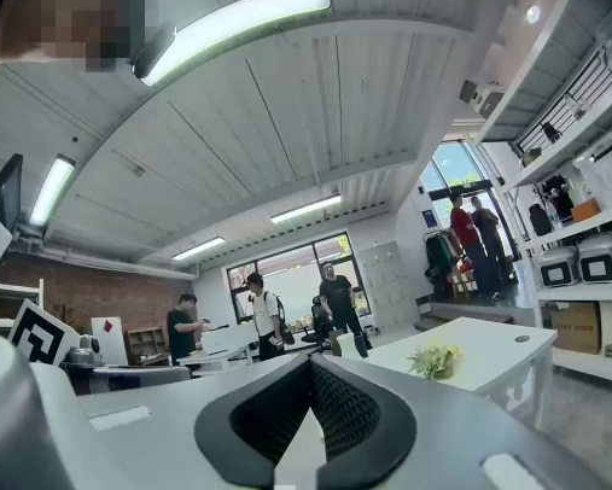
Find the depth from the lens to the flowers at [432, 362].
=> 39.8 cm.
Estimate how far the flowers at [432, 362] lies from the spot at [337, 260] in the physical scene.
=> 415.9 cm.
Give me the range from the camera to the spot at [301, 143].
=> 208.1 cm.
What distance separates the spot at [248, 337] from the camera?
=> 196.4 cm.
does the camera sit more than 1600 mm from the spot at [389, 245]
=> Yes.
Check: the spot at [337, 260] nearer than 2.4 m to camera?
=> No.
